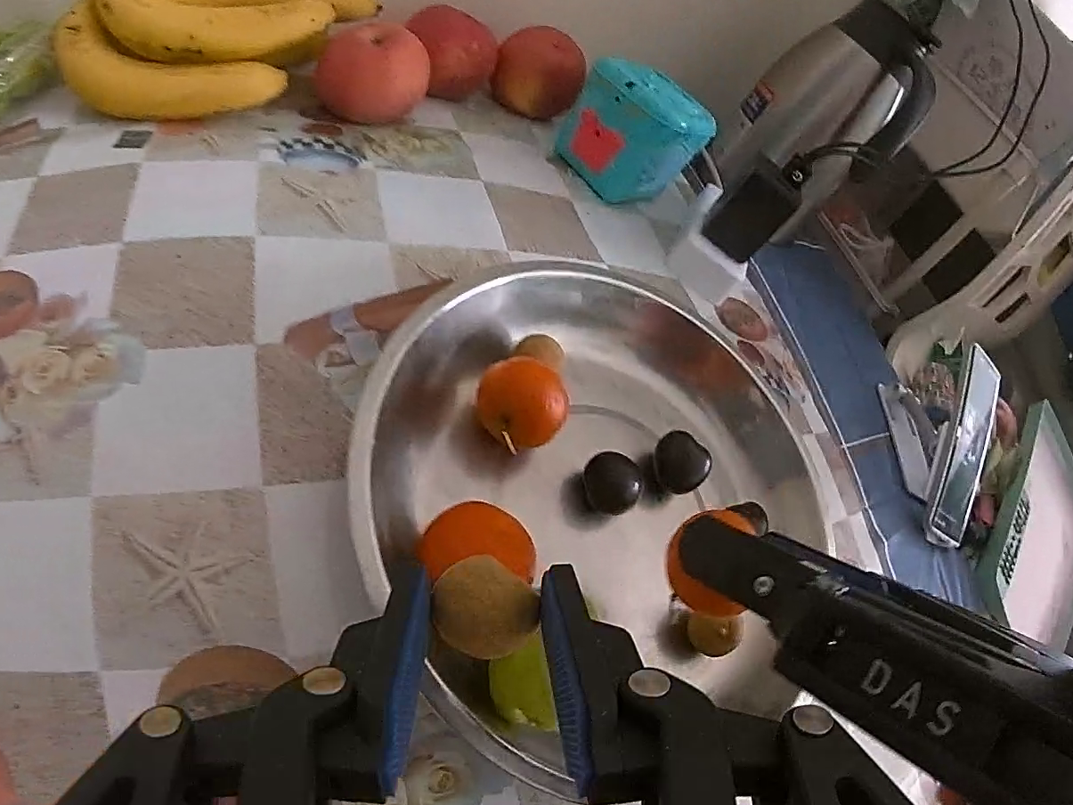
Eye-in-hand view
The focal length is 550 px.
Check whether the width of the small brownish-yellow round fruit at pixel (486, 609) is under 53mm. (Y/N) Y
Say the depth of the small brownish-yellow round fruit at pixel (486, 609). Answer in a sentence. The small brownish-yellow round fruit at pixel (486, 609) is at a depth of 0.116m.
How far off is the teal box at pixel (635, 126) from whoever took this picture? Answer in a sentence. The teal box at pixel (635, 126) has a depth from the camera of 0.296m.
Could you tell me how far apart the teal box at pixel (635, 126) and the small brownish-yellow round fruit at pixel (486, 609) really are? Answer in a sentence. The real-world distance between the teal box at pixel (635, 126) and the small brownish-yellow round fruit at pixel (486, 609) is approximately 0.309m.
